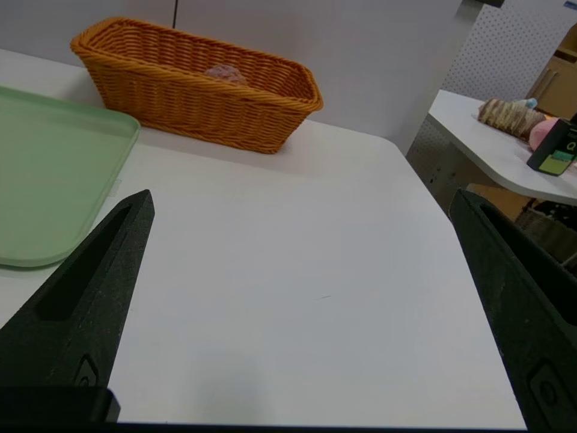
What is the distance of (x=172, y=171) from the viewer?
41.5 centimetres

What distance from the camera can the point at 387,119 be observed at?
68.4 cm

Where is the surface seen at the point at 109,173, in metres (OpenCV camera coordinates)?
(-0.177, -0.042, 0.375)

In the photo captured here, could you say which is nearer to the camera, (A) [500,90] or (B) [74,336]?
(B) [74,336]

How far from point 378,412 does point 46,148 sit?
37.9 centimetres

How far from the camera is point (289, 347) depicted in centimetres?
27.5

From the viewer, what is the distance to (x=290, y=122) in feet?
1.543

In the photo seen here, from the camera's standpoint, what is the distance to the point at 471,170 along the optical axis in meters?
0.951

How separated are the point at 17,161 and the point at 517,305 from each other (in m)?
0.405

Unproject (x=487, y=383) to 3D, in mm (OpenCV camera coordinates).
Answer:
(151, 128, 303)

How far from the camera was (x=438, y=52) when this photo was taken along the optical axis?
632mm

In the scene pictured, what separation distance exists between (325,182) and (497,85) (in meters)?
1.395

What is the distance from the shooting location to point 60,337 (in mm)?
66

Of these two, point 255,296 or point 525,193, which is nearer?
point 255,296

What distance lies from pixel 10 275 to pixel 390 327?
0.937 ft

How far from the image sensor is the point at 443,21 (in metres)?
0.604

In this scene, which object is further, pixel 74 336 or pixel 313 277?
pixel 313 277

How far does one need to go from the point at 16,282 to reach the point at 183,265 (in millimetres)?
115

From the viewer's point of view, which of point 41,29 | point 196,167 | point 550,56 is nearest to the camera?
point 196,167

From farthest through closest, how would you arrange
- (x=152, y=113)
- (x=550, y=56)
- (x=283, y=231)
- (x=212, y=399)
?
(x=550, y=56)
(x=152, y=113)
(x=283, y=231)
(x=212, y=399)

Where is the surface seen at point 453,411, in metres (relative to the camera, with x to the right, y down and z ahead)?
(0.114, 0.135, 0.274)

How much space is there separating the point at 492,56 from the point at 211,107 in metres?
1.424

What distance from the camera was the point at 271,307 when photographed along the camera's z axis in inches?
11.84
